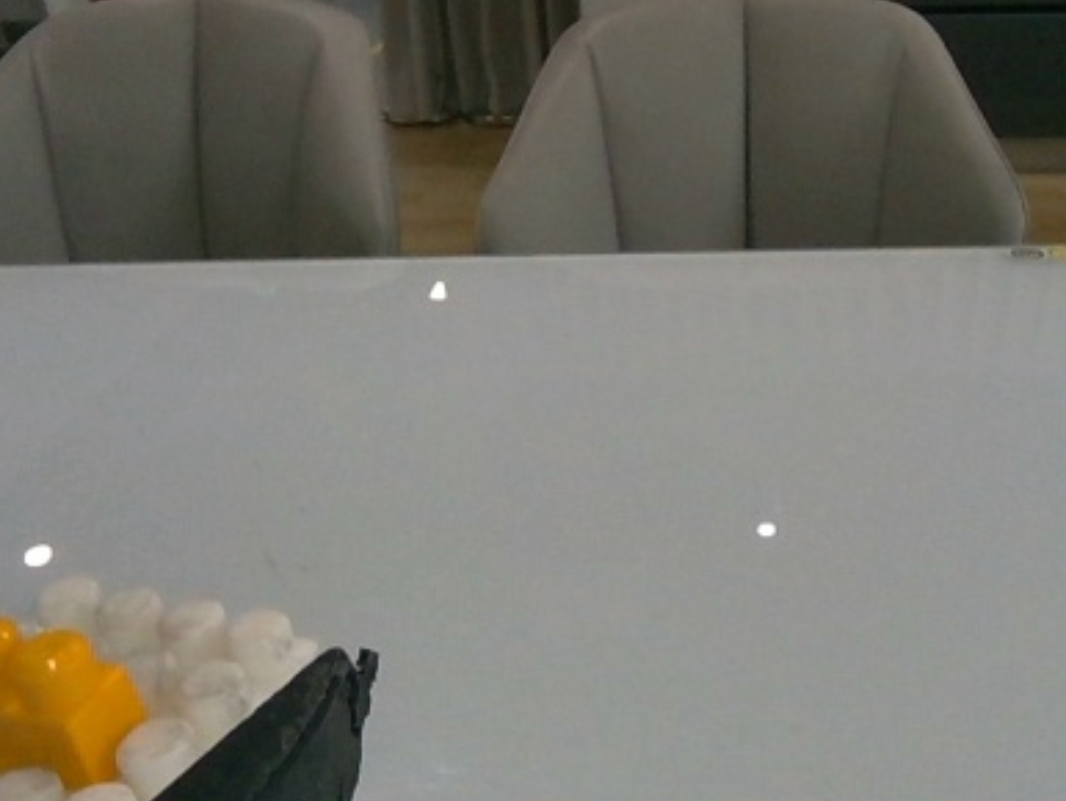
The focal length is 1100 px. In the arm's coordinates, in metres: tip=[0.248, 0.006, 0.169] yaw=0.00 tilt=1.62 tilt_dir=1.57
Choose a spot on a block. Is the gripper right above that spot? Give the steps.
Block: pixel (34, 697)
Spot straight below the gripper: below the picture
Error right in the picture ≈ -0.234 m
Error up in the picture ≈ 0.204 m
Picture right, in the arm's axes = (cos(yaw), sin(yaw)) = (cos(0.00), sin(0.00)) = (1.000, 0.000)
Picture up, in the arm's axes = (-sin(yaw), cos(yaw)) = (0.000, 1.000)
Move = error right × picture right + error up × picture up = -0.234 × (1.000, 0.000) + 0.204 × (0.000, 1.000) = (-0.234, 0.204) m
Target = tip + move = (0.248, 0.006) + (-0.234, 0.204) = (0.014, 0.210) m
Length of the move = √((-0.234)² + 0.204²) = 0.310 m
Lined up (within 0.02 m)? 0.310 ≥ 0.02, so no
